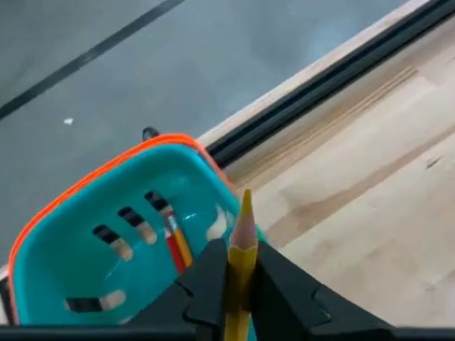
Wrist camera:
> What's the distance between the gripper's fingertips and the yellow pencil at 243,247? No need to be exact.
18 millimetres.
